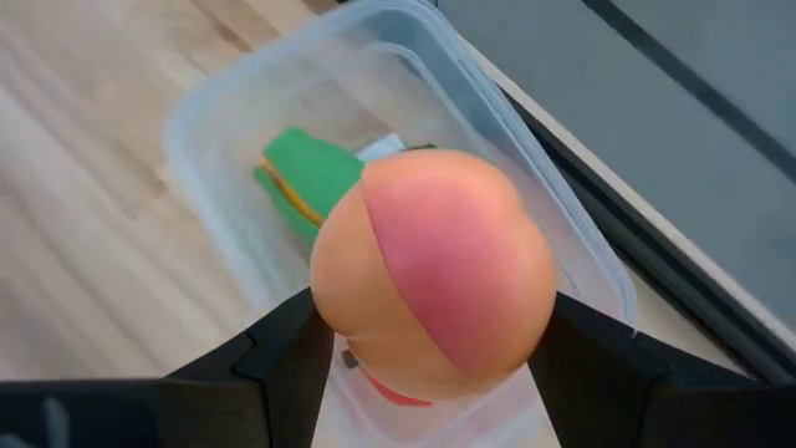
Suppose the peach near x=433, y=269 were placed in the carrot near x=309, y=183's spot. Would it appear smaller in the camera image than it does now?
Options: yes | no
yes
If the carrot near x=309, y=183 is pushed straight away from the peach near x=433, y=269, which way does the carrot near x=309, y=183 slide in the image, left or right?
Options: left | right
left
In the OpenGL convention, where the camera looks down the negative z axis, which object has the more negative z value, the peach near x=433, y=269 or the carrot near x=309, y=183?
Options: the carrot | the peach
the carrot
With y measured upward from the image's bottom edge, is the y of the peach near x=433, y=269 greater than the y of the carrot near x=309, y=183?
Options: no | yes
no
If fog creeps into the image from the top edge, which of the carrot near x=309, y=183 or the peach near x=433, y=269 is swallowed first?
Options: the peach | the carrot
the carrot
